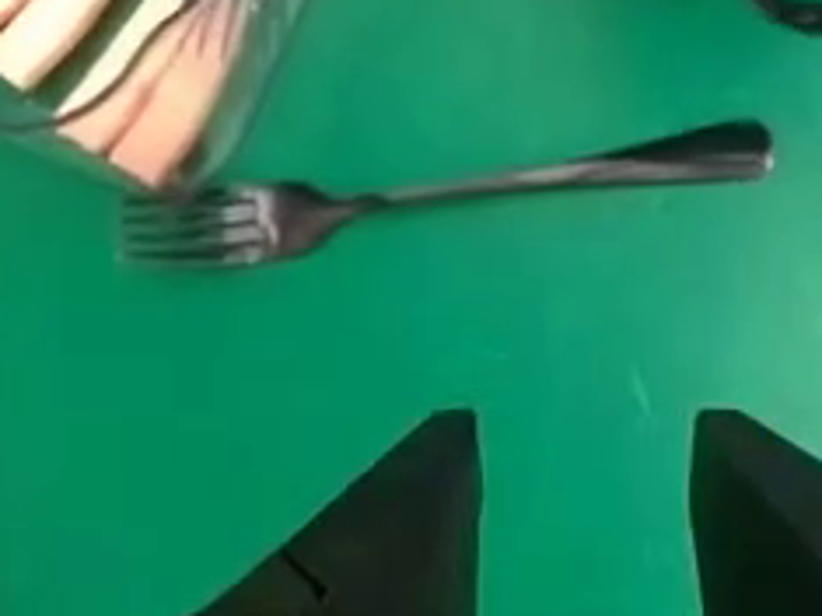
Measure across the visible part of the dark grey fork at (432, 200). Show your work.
Actual span ≈ 21.5 cm
Endpoints: (120, 240), (772, 158)
Span in the image = sqrt((772 - 120)^2 + (240 - 158)^2) = 657 px
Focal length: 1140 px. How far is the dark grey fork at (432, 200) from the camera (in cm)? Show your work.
Depth = focal length * actual span / span in the image = 1140 * 21.5 / 657 = 37.3 cm
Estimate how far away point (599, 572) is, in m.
0.344
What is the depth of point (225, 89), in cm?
37.9
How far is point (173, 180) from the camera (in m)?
0.375
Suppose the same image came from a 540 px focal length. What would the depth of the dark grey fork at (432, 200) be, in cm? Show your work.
Depth = focal length * actual span / span in the image = 540 * 21.5 / 657 = 17.7 cm
